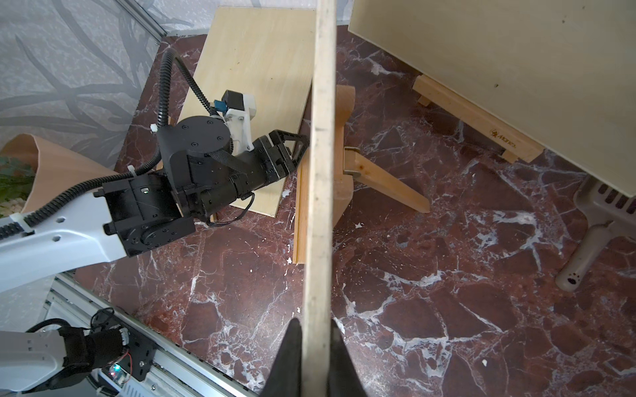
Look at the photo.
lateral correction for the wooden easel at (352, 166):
3.7cm right
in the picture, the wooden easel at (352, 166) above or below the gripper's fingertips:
above
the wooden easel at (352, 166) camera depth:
20.7cm
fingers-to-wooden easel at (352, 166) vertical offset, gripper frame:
2.2cm up
